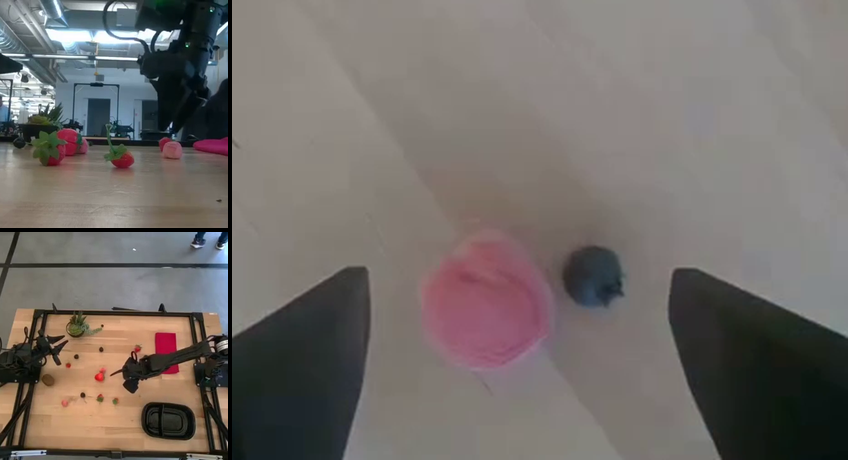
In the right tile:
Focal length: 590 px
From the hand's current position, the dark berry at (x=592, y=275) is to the right.
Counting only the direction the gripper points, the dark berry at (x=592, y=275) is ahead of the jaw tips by 30 mm.
